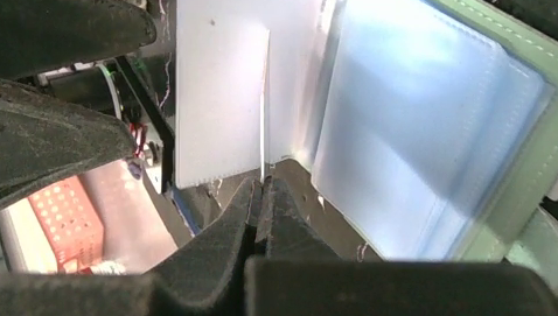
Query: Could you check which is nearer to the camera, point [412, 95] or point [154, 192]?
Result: point [412, 95]
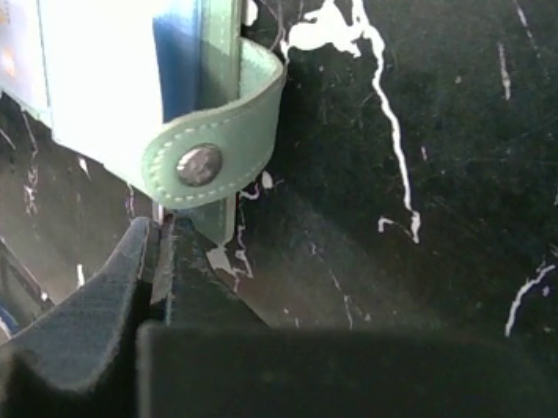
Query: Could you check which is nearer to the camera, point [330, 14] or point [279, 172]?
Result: point [330, 14]
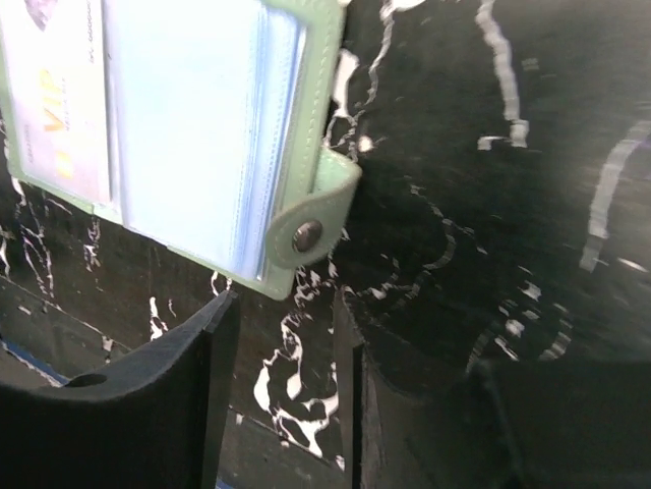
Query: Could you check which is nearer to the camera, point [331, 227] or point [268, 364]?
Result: point [331, 227]
